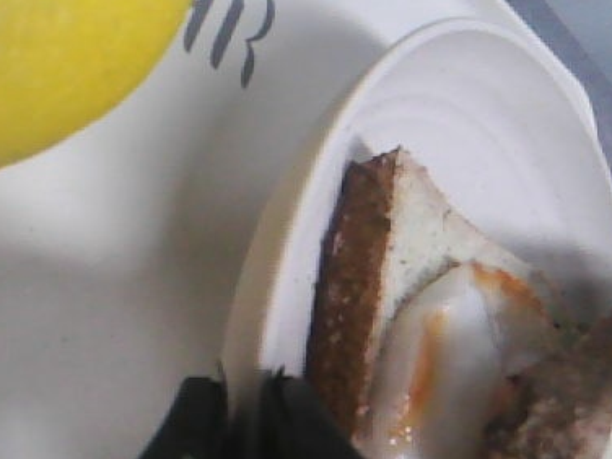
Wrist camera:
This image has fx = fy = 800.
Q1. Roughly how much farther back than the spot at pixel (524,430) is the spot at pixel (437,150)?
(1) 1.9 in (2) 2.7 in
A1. (1)

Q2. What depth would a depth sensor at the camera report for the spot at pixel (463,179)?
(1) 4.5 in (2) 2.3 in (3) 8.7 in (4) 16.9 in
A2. (3)

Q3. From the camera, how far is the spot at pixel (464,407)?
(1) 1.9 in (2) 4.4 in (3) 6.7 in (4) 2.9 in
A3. (3)

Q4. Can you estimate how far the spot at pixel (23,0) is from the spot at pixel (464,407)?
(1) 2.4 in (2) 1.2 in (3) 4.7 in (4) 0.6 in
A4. (3)

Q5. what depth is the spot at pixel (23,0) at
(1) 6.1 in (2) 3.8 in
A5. (2)

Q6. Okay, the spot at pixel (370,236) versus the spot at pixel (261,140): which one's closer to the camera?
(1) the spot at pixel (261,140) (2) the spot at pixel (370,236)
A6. (2)

